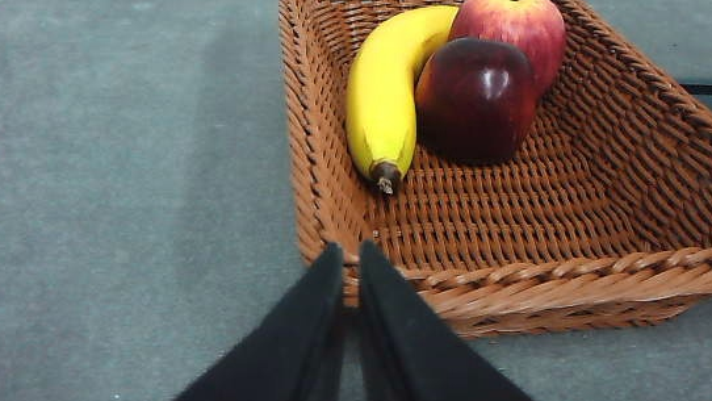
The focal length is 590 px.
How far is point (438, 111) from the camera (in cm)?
31.2
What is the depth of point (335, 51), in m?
0.421
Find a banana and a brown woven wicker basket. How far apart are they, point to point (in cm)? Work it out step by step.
Banana: pixel (381, 122), depth ~ 29.8 cm
Brown woven wicker basket: pixel (623, 213), depth ~ 29.6 cm
Gap across the image ~ 12.7 cm
Depth gap = 29.8 - 29.6 = 0.2 cm
Straight-line distance = sqrt(gap across the image**2 + depth gap**2) = sqrt(12.7**2 + 0.2**2) = 12.7 cm
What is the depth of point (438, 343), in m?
0.082
